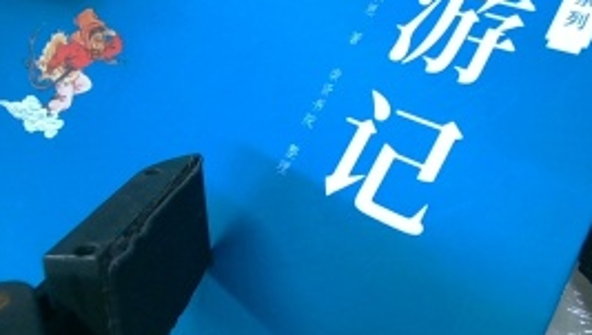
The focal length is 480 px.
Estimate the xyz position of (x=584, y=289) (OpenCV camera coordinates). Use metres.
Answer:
(0.062, 0.026, 0.098)

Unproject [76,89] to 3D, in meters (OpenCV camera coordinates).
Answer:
(-0.060, -0.022, 0.141)

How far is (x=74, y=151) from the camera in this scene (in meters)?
0.122

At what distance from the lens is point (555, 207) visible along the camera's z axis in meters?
0.071

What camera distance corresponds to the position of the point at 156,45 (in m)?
0.131

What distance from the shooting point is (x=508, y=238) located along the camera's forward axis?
0.238 feet

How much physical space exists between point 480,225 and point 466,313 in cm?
1.4

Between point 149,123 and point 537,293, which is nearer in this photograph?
point 537,293

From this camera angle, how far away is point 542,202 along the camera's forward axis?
72mm

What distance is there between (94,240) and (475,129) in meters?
0.066

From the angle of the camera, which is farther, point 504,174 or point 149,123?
point 149,123

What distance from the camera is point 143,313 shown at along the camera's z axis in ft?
0.228

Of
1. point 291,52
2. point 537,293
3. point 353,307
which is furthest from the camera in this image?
point 291,52

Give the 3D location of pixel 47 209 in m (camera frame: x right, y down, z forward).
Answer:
(-0.056, 0.009, 0.116)

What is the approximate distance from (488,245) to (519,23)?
4.7 centimetres

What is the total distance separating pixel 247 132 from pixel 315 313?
4.4 cm

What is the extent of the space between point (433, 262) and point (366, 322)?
0.66 inches

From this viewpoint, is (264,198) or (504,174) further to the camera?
(264,198)

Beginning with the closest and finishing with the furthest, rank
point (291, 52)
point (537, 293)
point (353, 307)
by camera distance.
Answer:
1. point (537, 293)
2. point (353, 307)
3. point (291, 52)

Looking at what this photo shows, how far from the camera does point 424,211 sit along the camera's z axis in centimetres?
8.9

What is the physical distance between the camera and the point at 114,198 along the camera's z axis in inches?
2.97

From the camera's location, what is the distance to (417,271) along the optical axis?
0.087 meters
